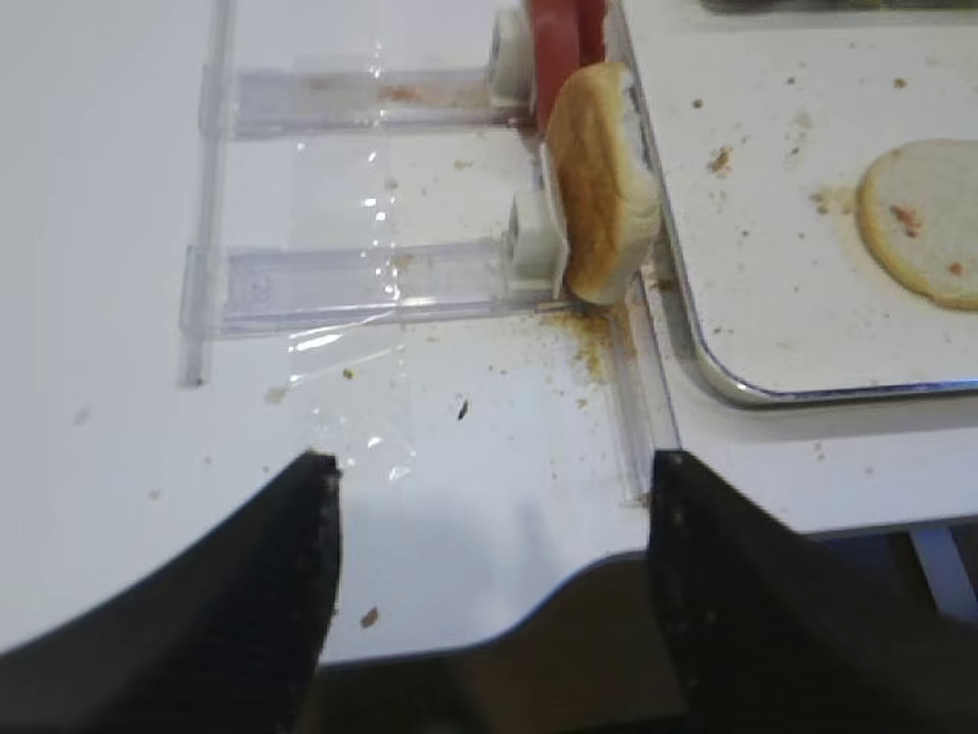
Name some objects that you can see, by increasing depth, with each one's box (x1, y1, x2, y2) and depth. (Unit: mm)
- bread bun: [547, 63, 662, 304], 256 mm
- red plastic part: [530, 0, 605, 130], 302 mm
- round flat bread: [856, 141, 978, 310], 338 mm
- white tray: [623, 0, 978, 404], 368 mm

